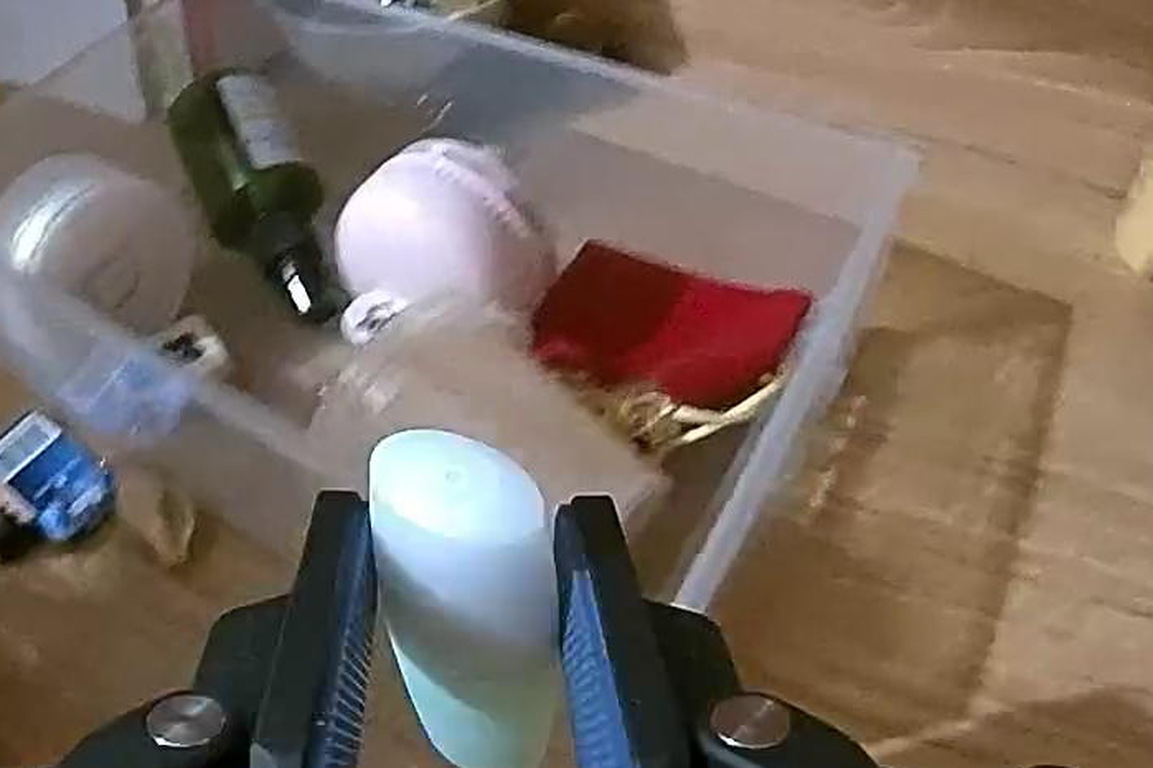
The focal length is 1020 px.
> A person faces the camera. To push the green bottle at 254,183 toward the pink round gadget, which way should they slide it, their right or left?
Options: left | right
left
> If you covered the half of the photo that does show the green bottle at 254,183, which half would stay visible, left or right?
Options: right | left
right
